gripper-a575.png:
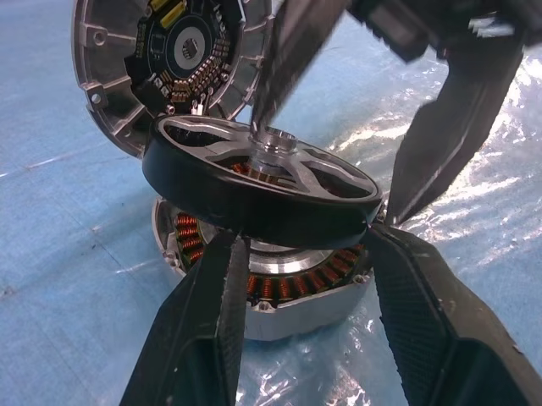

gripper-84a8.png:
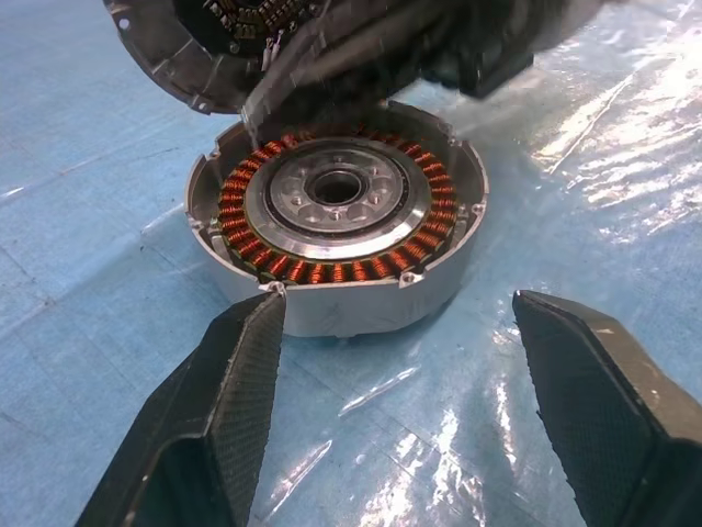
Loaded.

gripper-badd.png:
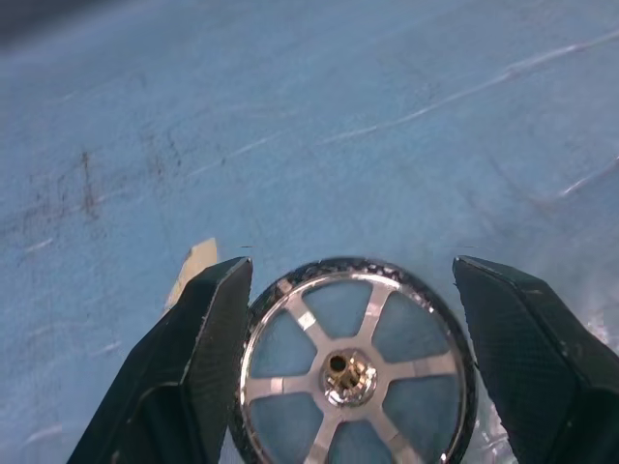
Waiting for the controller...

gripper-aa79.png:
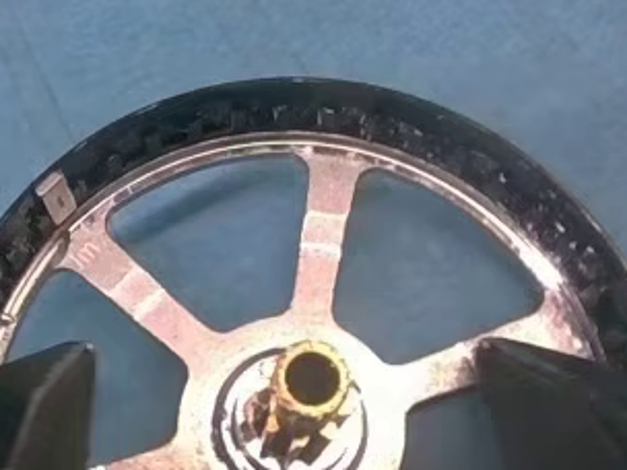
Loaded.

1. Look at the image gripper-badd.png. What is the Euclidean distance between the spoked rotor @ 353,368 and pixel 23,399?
The distance is about 15.7 cm.
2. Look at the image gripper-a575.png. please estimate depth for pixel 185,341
About 6.1 cm.
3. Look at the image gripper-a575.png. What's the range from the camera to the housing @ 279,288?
Estimated at 12.1 cm.
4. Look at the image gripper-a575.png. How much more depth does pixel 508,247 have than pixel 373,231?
About 7.9 cm further away.
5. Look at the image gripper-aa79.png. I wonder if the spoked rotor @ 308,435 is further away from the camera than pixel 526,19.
No
